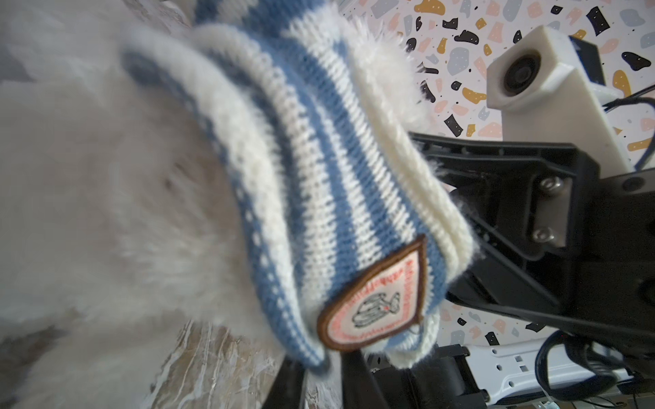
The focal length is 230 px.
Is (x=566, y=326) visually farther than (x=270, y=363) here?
No

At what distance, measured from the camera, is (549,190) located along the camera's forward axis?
0.302ft

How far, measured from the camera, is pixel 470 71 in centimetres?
57.5

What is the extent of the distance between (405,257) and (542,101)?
0.439ft

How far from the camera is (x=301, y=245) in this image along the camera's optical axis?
5.4 cm

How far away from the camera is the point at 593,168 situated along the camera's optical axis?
0.095 meters

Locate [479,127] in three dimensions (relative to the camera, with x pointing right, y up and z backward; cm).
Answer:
(39.4, 20.7, -57.8)

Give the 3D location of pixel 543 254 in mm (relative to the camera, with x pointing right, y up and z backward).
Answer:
(82, -14, -86)

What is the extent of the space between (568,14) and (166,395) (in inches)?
36.01

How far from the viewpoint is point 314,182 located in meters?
0.051

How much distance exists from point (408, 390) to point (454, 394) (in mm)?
63

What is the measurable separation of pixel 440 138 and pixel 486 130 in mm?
624

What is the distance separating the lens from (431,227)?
0.211 ft

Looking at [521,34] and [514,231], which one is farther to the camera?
[521,34]

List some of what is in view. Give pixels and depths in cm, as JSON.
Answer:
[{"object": "blue-and-white striped knit shirt", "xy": [319, 159], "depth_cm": 5.0}]

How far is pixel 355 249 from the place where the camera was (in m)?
0.057

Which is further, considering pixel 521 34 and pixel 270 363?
pixel 521 34

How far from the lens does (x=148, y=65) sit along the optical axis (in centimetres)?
4.9
